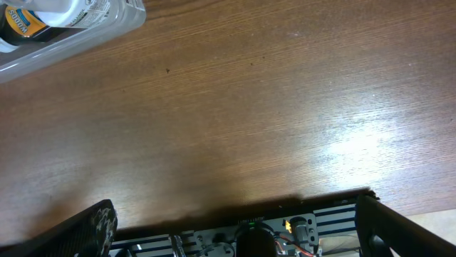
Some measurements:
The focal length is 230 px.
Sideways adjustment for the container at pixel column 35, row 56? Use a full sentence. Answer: The lateral shift required before the jaws line up with the container at pixel column 35, row 56 is 10.6 inches left.
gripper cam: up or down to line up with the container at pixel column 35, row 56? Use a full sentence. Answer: In the gripper's camera frame, the direction toward the container at pixel column 35, row 56 is up.
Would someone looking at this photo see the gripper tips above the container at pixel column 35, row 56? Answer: No.
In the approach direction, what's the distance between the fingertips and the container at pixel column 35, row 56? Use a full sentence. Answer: The forward offset of the container at pixel column 35, row 56 from the gripper's fingertips along the gripper's pointing direction is 10.3 inches.
